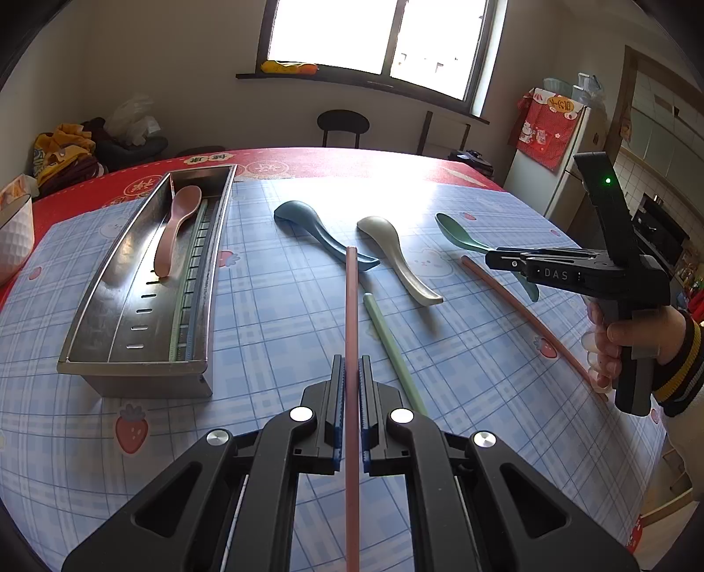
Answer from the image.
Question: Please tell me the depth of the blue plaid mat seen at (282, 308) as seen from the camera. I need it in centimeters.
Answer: Approximately 18.8 cm.

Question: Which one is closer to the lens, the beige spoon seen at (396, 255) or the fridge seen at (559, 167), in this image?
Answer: The beige spoon.

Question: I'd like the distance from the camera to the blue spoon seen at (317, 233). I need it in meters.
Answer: Approximately 0.255 m.

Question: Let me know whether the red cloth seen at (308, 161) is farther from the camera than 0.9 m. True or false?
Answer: False.

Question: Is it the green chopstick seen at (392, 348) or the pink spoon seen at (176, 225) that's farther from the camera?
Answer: The pink spoon.

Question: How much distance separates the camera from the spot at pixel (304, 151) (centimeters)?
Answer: Approximately 50.4 cm.

